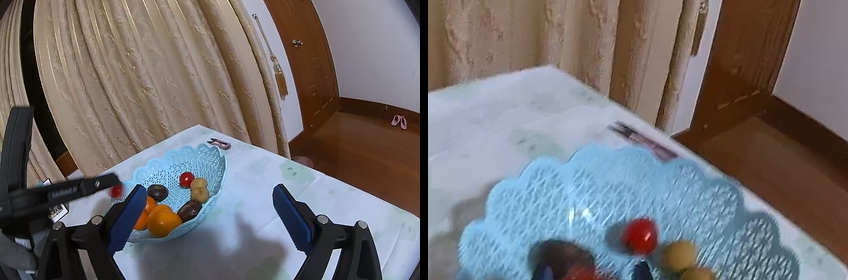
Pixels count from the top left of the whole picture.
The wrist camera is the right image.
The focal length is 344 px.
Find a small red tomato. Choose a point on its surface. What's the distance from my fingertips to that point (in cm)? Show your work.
Where the fingertips would meet: pixel (591, 275), depth ≈ 13.1 cm
Small red tomato: pixel (640, 234), depth ≈ 25.0 cm
Ahead = object depth - fingertip depth = 25.0 - 13.1 = 11.9 cm
Right of the fingertips ≈ 3.6 cm
Down from the fingertips ≈ 0.1 cm
Distance = √(ahead² + right² + down²) = √(11.9² + 3.6² + 0.1²) = 12.4 cm
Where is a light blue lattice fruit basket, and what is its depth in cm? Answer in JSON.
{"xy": [735, 219], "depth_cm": 25.0}
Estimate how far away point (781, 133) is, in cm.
210.3
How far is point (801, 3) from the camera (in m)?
1.71
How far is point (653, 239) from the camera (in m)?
0.25
